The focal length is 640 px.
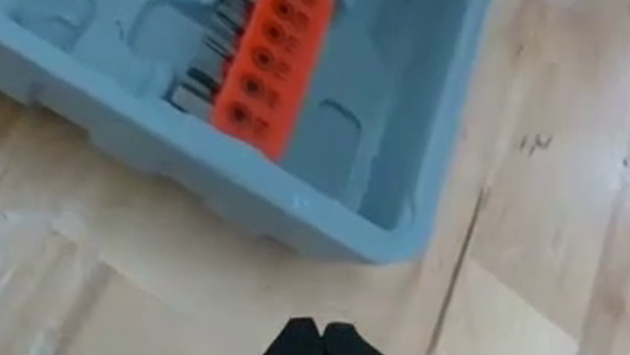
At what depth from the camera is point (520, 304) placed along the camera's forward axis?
17.5 centimetres

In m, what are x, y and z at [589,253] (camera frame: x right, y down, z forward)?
(0.082, 0.023, 0.197)

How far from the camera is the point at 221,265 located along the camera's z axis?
13.4cm

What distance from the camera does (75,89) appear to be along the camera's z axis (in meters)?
0.107

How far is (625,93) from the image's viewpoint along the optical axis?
23.6 centimetres

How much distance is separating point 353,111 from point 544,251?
0.243 ft

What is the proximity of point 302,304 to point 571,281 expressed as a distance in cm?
9.1

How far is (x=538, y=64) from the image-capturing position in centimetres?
21.6

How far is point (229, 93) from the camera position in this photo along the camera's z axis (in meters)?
0.129

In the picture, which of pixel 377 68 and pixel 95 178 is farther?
pixel 377 68

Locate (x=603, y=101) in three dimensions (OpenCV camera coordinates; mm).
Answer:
(97, -25, 227)

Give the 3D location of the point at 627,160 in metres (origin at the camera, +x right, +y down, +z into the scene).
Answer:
(0.104, -0.005, 0.223)

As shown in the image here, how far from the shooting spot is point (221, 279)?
0.133 m

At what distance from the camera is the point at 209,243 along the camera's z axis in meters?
0.134

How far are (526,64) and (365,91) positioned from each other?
0.078 metres

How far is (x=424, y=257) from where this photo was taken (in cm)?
16.3

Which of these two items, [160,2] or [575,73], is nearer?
[160,2]

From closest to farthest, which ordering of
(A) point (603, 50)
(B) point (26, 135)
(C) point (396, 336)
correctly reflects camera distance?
(B) point (26, 135) < (C) point (396, 336) < (A) point (603, 50)

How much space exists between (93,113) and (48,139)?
0.063 feet

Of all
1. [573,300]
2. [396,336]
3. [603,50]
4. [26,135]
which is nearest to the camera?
[26,135]

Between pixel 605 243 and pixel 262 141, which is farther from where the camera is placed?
pixel 605 243

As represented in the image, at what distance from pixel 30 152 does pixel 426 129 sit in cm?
8.7

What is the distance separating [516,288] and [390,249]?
6.0cm
